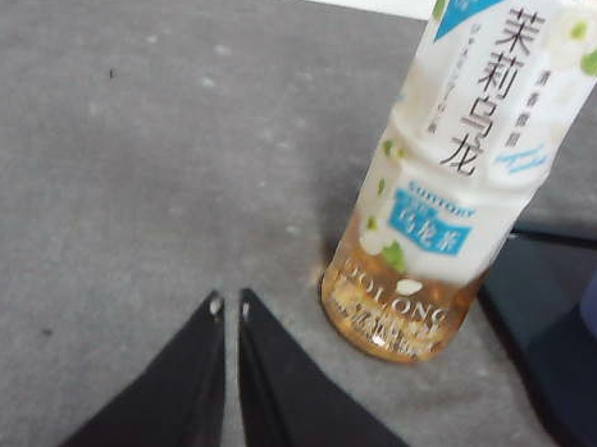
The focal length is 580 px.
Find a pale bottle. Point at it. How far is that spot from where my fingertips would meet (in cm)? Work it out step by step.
Where the fingertips would meet: pixel (237, 308), depth ≈ 12.3 cm
Pale bottle: pixel (454, 144), depth ≈ 21.0 cm
Forward = object depth - fingertip depth = 21.0 - 12.3 = 8.7 cm
Right of the fingertips ≈ 7.9 cm
Down from the fingertips ≈ -3.9 cm
Straight-line distance = √(forward² + right² + down²) = √(8.7² + 7.9² + (-3.9)²) = 12.4 cm
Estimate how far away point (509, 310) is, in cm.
30.7
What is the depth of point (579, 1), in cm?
17.9
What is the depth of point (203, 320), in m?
0.105
